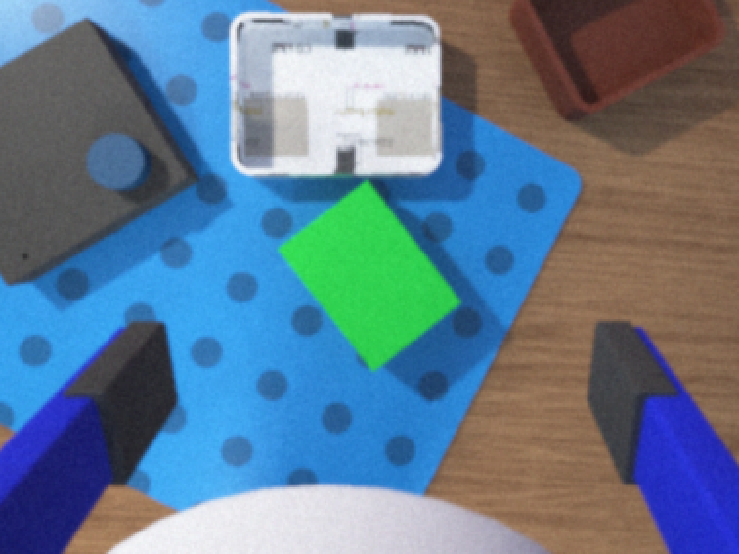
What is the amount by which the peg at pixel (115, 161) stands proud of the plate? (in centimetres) ~1.4 cm
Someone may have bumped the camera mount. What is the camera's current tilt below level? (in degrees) ~85 deg
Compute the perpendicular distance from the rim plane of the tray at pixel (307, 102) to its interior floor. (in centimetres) ~2.2 cm
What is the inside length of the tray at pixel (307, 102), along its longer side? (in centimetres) ~14.1 cm
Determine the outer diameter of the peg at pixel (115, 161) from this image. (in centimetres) ~3.7 cm
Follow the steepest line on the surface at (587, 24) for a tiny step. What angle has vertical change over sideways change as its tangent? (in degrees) ~0 deg
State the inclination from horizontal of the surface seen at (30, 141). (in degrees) ~0 deg
